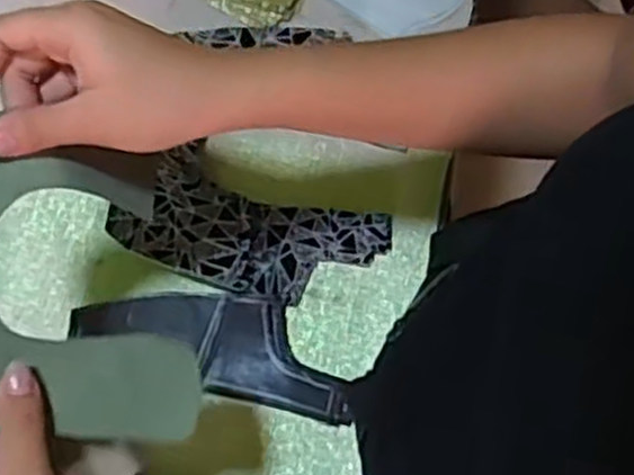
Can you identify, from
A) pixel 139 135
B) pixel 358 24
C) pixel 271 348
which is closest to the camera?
pixel 139 135

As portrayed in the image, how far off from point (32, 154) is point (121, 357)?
10.0cm

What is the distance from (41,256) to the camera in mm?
621

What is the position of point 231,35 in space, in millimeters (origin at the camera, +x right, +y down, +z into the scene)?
(-63, -148, 630)

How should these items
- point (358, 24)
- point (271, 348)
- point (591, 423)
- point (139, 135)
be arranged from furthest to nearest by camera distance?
1. point (358, 24)
2. point (271, 348)
3. point (139, 135)
4. point (591, 423)

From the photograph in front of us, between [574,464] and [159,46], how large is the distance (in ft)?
0.80

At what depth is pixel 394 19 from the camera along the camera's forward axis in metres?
0.66

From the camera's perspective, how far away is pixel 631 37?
39.3cm

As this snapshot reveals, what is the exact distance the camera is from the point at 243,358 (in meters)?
0.57

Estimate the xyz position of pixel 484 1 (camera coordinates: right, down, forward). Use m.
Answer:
(0.276, -0.388, 1.398)

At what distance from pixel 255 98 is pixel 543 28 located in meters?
0.14

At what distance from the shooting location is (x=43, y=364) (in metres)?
0.39

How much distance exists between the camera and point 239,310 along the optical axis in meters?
0.58

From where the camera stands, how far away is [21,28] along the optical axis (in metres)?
0.37

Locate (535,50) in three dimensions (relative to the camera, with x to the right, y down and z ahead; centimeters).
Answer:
(10.5, -9.0, 40.9)

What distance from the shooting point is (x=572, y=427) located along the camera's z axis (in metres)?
0.34

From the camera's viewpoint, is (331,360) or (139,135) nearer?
(139,135)

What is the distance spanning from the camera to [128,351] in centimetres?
41.2

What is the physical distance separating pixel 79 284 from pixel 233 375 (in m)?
0.13

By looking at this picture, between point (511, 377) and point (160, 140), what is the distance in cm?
18.4

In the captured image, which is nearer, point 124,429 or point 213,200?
point 124,429

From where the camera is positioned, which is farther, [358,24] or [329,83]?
[358,24]

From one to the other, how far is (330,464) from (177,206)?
0.20 metres
